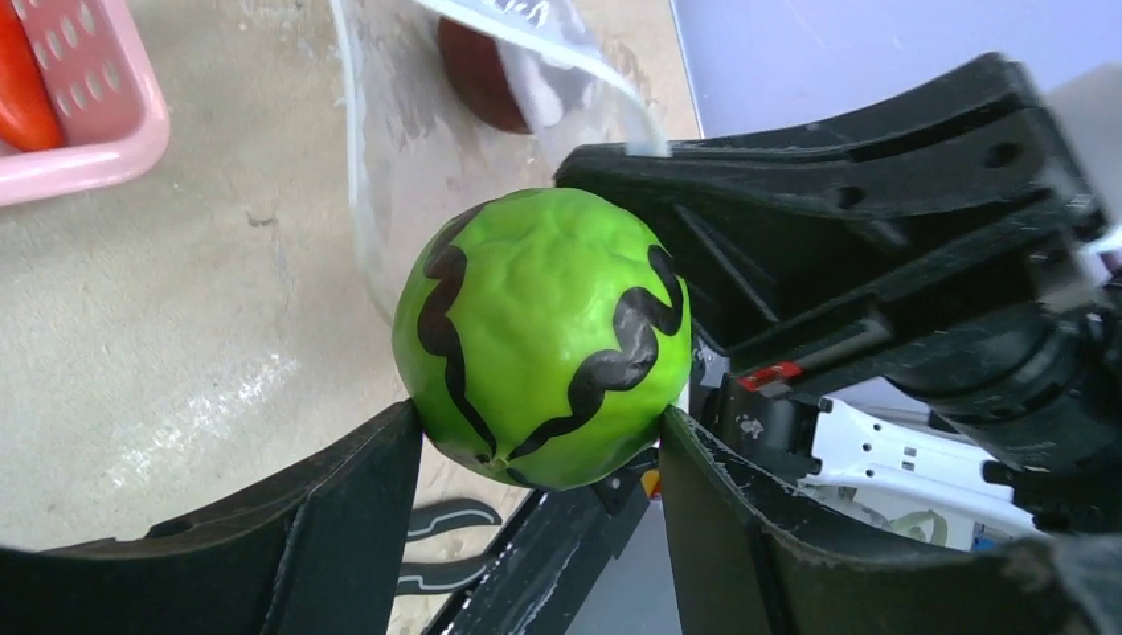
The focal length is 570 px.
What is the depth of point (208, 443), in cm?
25.2
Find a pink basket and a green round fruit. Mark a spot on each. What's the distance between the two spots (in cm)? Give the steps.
Pink basket: pixel (99, 78), depth ≈ 16.5 cm
Green round fruit: pixel (543, 347), depth ≈ 12.0 cm
Offset across the image ≈ 15.2 cm
Depth offset = 16.5 - 12.0 = 4.5 cm
Straight-line distance = √(offset across the image² + depth offset²) = √(15.2² + 4.5²) = 15.9 cm
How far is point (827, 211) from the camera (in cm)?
14.4
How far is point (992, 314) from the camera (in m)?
0.138
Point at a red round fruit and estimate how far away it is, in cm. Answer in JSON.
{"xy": [469, 49], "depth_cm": 31.7}
